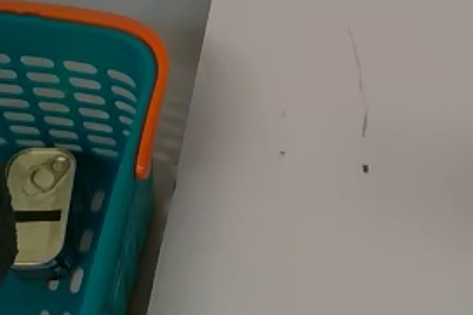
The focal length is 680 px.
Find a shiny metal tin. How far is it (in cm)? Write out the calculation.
Pixel: (40, 190)
Edge pixels: (41, 148), (41, 267)
Span in pixels = 267 - 148 = 119 px
Actual span ~ 9.9 cm
Distance from the camera = focal length * actual span / span in pixels = 680 * 9.9 / 119 = 56.6 cm
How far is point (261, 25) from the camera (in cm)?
53.5
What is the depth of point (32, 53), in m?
0.501
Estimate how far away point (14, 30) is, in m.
0.483
